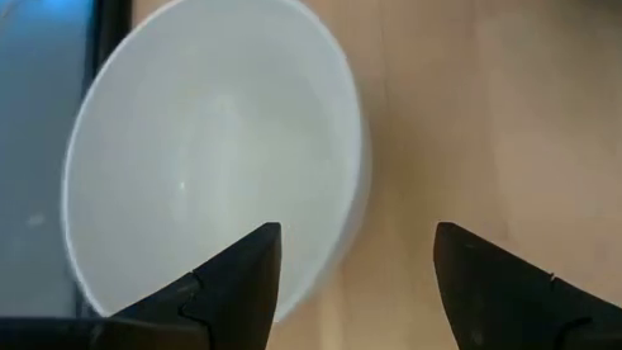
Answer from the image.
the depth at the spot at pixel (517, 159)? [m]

That's 0.179 m.

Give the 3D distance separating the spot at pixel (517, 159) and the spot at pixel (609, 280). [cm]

Estimated: 5.9 cm.

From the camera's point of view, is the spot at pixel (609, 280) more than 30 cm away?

no

